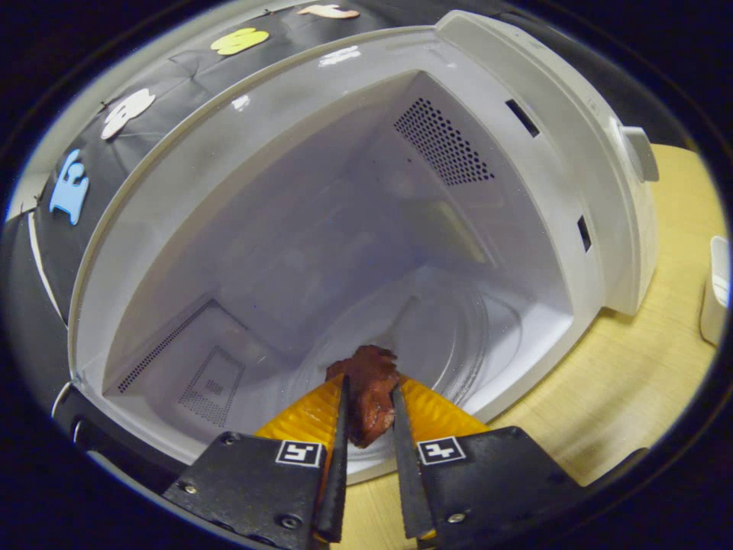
how far is the point at x=398, y=438 from the point at x=372, y=420 in real life
Roughly is fine.
=> The estimated distance from the point at x=398, y=438 to the point at x=372, y=420 is 0.03 metres.
Next: the point at x=415, y=448 or the point at x=374, y=431, which is closer to the camera?
=> Between the point at x=415, y=448 and the point at x=374, y=431, the one more in the foreground is the point at x=415, y=448.
Give the depth of the point at x=421, y=437 relative to the camera. Roughly is fine.
=> The point at x=421, y=437 has a depth from the camera of 0.07 metres.
The point at x=536, y=424 is further than the point at x=296, y=428 by how much? Roughly is fine.
=> Compared with the point at x=296, y=428, the point at x=536, y=424 is farther from the lens by 0.03 metres.
In this picture, how far from the camera is the point at x=398, y=438? Roughly is fine.
=> The point at x=398, y=438 lies at roughly 0.07 metres from the camera.
Tell me how far into the scene the point at x=372, y=420 sits, measured from the camera. Roughly is fine.
=> From the viewpoint of this photo, the point at x=372, y=420 is 0.10 metres away.
